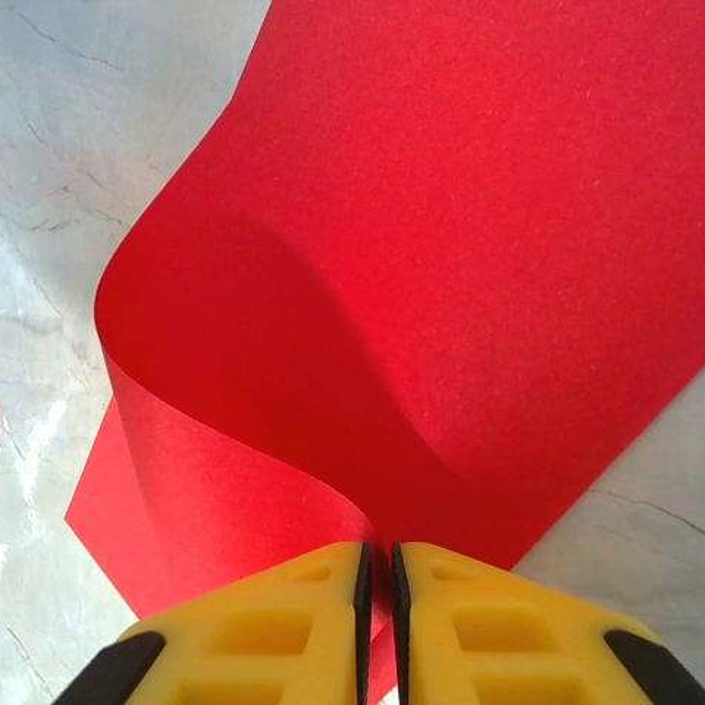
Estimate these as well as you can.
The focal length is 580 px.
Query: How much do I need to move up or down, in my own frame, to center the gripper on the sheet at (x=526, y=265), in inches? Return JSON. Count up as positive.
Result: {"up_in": 1.8}
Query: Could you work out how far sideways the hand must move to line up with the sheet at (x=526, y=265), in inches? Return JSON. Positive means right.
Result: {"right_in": 0.9}
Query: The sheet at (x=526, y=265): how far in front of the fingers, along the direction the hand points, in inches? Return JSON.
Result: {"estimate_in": 0.7}
